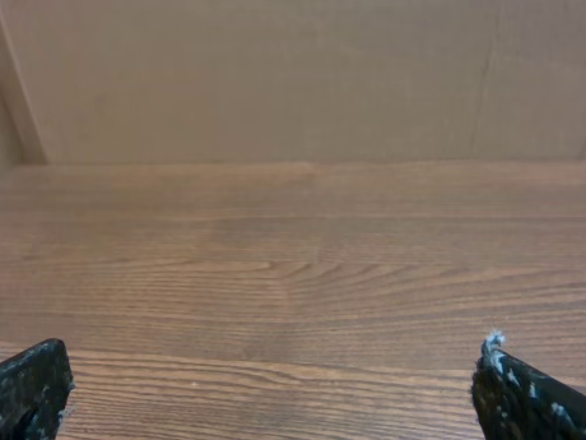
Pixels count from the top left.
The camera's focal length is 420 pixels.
Along the viewing direction, how far away is the point at <520, 168>, in cm? Tell me briefly.
Answer: Looks like 56.2 centimeters.
distance from camera to the brown cardboard wall located at <302, 65>, in cm? Tell me briefly.
Answer: Estimated at 56.4 centimeters.
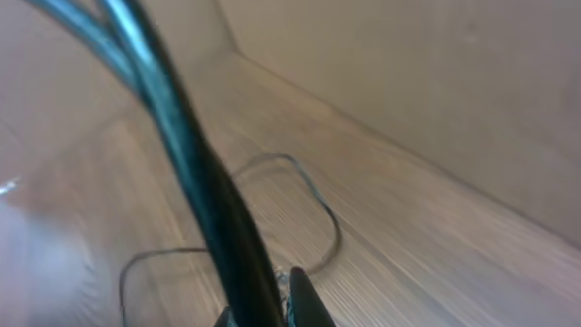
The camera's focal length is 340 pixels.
Along the viewing direction, how far away is the point at <365, 199>, in cm? Tell me briefly.
Answer: Looks like 52.3 centimeters.
distance from camera to the point at <14, 35>, in cm? Tell me briefly.
Answer: Estimated at 73.4 centimeters.
